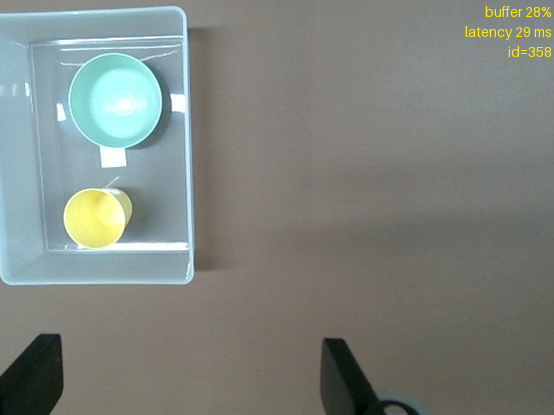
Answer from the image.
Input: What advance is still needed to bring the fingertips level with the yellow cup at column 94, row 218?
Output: About 40.8 cm, forward only.
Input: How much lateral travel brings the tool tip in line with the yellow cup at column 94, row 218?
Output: It comes to 15.4 cm left.
